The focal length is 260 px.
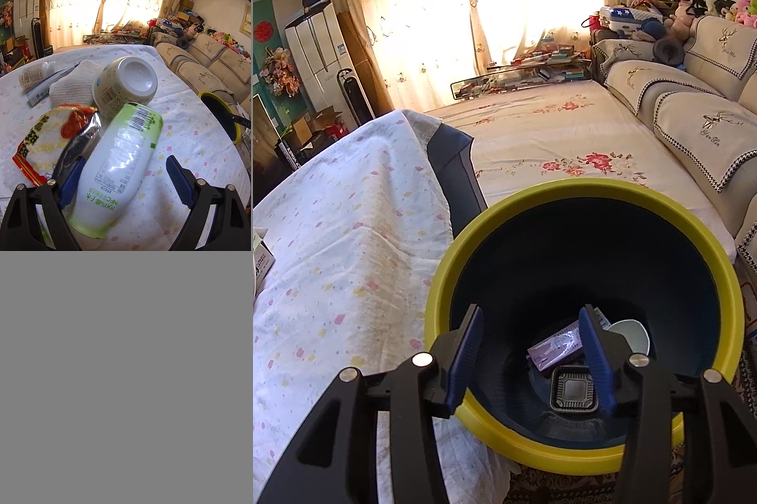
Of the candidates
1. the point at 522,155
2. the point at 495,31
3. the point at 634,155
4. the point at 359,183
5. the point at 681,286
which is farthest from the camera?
the point at 495,31

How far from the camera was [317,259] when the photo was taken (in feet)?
0.589

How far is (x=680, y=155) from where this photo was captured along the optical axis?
2.730 feet

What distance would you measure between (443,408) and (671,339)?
0.770 ft

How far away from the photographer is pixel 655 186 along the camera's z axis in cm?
83.0

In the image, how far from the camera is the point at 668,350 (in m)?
0.208

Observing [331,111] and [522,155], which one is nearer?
[522,155]

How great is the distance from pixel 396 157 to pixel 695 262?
1.106 ft

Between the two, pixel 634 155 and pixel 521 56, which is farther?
pixel 521 56

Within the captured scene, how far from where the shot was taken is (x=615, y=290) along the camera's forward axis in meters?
0.279

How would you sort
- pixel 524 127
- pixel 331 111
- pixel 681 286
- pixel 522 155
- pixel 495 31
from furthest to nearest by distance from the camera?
1. pixel 495 31
2. pixel 331 111
3. pixel 524 127
4. pixel 522 155
5. pixel 681 286

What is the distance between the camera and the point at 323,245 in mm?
189

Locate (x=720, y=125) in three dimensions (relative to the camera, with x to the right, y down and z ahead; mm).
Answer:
(737, -445, 569)

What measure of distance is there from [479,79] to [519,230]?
7.756ft

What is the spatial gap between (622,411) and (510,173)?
107.1 cm

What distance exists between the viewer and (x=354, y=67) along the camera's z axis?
1655 millimetres

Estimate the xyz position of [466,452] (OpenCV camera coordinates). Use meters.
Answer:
(-0.030, 0.136, 0.134)

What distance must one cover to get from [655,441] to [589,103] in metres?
1.790

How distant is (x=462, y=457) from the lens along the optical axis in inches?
5.07

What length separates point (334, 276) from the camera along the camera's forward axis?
160 millimetres

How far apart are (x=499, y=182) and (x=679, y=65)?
1567 mm

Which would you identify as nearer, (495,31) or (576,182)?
(576,182)

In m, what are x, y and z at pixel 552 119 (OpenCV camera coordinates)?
(0.263, -0.767, 1.331)
